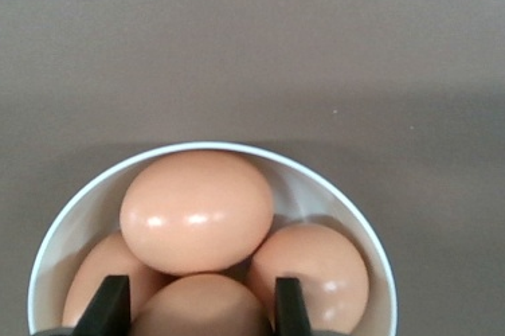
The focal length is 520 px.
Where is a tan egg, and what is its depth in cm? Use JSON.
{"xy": [313, 254], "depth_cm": 16.6}
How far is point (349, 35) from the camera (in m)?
0.194
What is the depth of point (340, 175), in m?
0.204
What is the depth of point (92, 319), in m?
0.132
